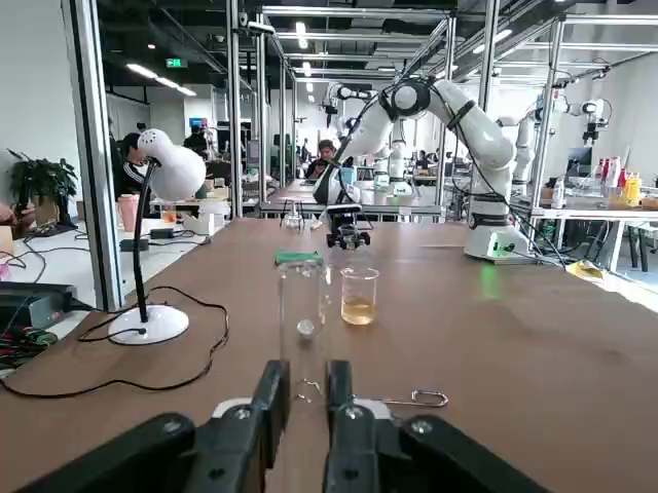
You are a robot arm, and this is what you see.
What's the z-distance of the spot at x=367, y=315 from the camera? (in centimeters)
78.6 cm
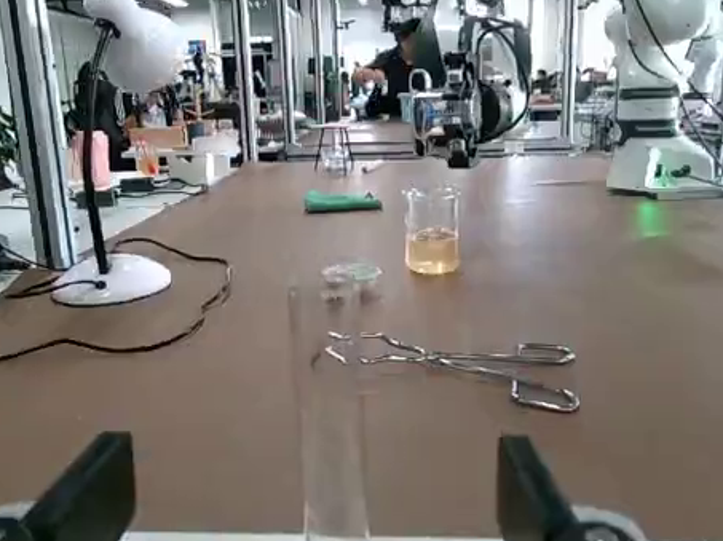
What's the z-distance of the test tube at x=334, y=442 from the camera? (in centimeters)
40.6 cm
